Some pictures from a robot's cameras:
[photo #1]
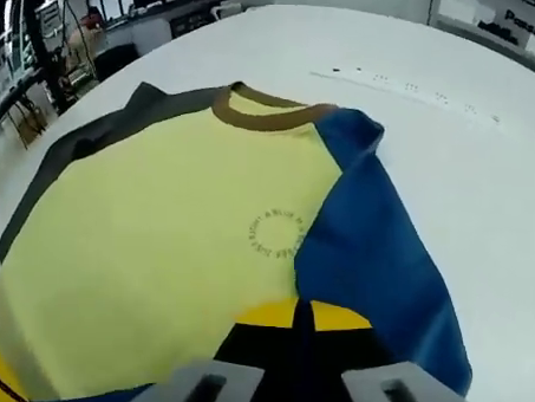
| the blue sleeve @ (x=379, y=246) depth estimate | 128mm |
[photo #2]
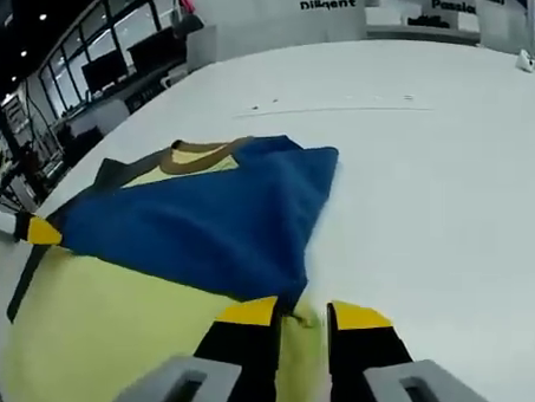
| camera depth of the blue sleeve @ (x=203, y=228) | 182mm |
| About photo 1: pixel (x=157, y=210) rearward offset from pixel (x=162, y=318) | 48mm |
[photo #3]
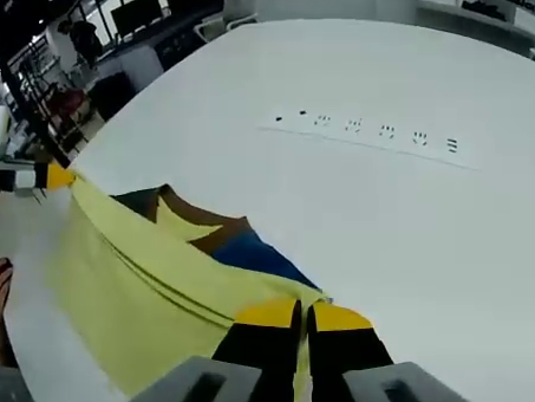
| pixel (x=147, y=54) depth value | 1594mm |
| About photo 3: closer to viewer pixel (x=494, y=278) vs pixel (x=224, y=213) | Pixel (x=494, y=278) |
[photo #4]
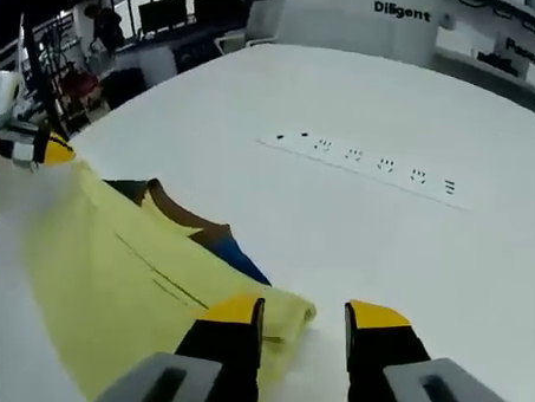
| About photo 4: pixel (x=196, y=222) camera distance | 232mm |
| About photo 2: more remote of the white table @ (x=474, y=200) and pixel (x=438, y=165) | Pixel (x=438, y=165) |
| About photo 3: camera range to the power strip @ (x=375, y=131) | 272mm |
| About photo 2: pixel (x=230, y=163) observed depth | 250mm |
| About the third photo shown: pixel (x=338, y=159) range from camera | 259mm |
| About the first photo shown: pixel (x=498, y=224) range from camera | 127mm |
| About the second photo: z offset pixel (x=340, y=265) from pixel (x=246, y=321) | 61mm |
